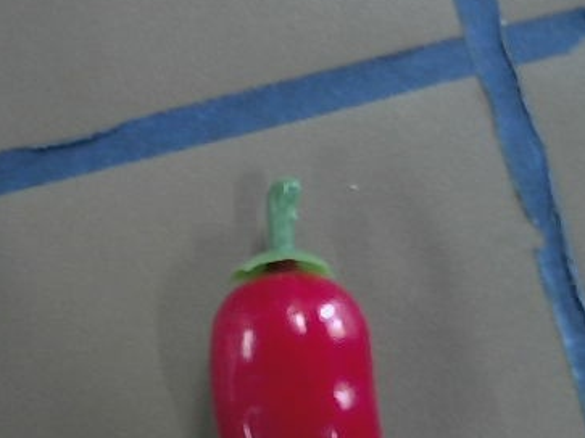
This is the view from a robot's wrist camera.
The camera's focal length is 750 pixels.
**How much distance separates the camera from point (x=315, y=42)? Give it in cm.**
17.8 cm.

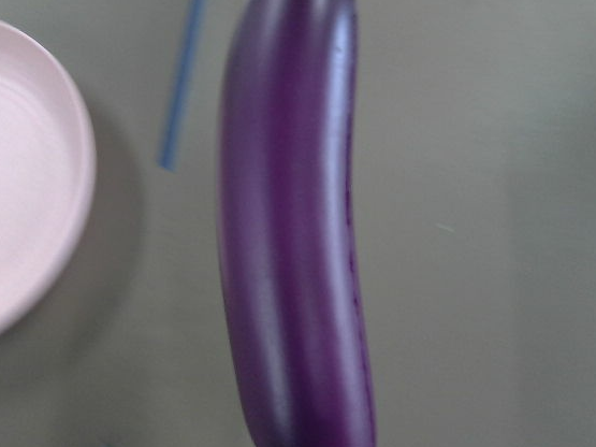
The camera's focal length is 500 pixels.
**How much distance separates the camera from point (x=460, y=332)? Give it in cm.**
31.3 cm.

